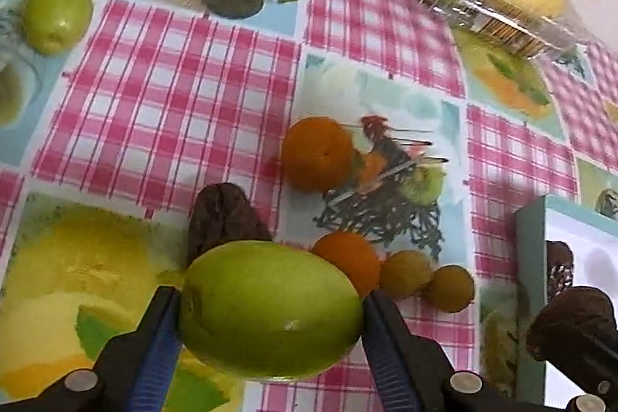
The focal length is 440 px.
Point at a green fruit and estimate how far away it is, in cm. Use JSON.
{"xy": [262, 308], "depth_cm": 10.0}
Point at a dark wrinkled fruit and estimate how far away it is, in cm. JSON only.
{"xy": [580, 308], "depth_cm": 14.5}
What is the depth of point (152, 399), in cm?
8.1
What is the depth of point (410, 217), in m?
0.242
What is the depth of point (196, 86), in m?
0.236
